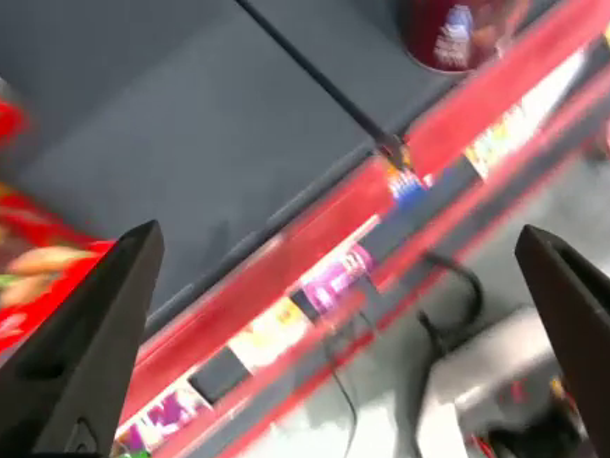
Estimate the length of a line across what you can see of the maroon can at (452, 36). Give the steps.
True size ≈ 6.0 cm
Edges: (405, 36), (509, 36)
Size in the image = 509 − 405 = 104 px
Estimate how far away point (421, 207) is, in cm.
68.7
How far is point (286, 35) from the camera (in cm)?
29.7
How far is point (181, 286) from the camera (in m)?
0.261
